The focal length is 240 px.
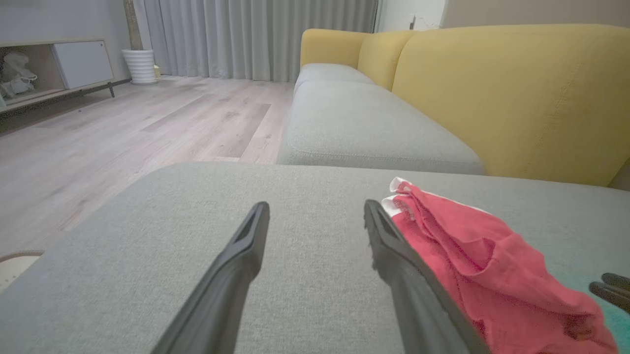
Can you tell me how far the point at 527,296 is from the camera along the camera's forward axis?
142 millimetres

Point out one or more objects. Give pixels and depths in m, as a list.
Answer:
- low cabinet [59, 64]: 1.639 m
- garment [473, 261]: 0.156 m
- yellow backrest [516, 88]: 0.600 m

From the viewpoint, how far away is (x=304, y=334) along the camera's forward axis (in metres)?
0.188

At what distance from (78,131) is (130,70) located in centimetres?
171.8

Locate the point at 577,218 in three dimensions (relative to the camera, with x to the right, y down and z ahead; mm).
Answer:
(388, 46, 335)

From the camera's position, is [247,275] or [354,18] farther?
[354,18]

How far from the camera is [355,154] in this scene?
0.605 metres

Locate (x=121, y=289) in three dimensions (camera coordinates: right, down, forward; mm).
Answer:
(-177, 94, 213)

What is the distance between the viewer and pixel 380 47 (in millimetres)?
1780

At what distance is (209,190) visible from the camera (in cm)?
35.8

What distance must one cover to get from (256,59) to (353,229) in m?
3.717

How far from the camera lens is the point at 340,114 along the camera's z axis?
77.3 cm

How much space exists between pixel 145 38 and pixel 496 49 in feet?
13.058

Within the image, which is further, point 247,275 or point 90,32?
point 90,32

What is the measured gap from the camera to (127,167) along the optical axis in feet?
3.682

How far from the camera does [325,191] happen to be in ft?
1.195

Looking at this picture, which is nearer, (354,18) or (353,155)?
(353,155)

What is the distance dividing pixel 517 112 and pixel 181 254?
0.786m
